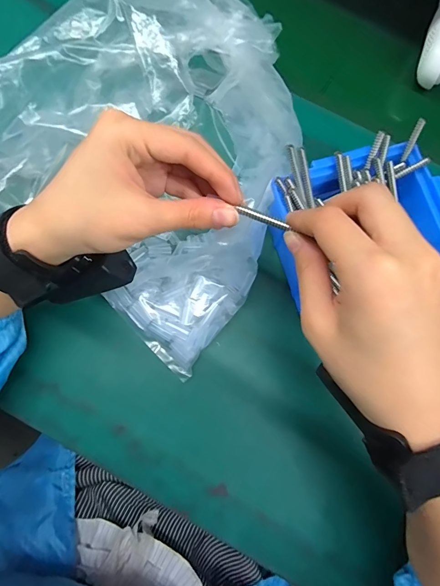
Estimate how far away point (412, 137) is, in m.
0.264
